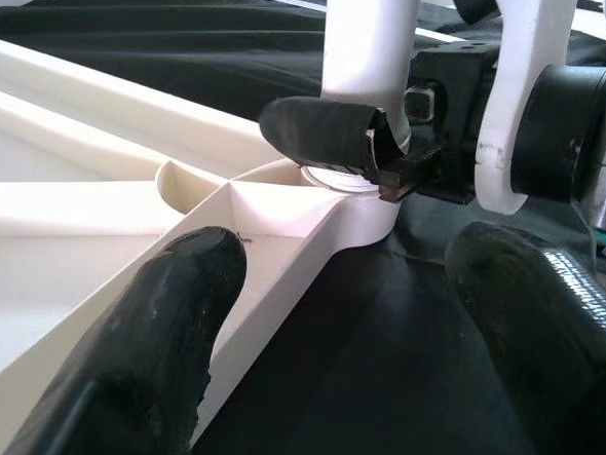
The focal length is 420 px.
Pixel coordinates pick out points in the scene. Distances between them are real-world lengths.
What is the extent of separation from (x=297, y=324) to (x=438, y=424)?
0.07 m

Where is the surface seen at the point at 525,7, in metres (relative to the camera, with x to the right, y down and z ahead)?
(0.064, -0.064, 0.118)

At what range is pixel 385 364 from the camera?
184mm

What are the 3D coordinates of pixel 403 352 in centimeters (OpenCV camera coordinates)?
(4.5, 5.6, 18.7)

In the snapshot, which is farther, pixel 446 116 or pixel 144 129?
pixel 144 129

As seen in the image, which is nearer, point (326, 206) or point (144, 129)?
point (326, 206)

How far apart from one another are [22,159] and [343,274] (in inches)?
8.22

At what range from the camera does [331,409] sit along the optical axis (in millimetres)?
168

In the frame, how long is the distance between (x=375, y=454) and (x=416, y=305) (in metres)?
0.07

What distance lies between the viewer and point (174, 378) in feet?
0.21

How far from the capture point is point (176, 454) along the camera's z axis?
0.220 ft

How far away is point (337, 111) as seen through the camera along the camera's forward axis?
16.0 centimetres

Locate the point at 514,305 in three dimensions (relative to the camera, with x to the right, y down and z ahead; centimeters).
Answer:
(3.8, 1.4, 7.3)

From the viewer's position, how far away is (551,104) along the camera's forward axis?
12.7 centimetres

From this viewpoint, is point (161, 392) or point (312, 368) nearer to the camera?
point (161, 392)

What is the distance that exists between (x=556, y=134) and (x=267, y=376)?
0.14 m

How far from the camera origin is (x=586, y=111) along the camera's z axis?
0.395ft

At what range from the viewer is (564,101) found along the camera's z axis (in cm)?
12.5

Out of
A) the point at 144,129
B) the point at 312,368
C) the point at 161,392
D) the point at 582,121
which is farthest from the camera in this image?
the point at 144,129

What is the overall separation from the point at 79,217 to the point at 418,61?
0.588 ft

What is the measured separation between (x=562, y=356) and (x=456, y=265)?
35 millimetres

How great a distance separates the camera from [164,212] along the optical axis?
0.664 feet

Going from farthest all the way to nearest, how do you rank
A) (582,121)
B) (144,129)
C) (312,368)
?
(144,129), (312,368), (582,121)
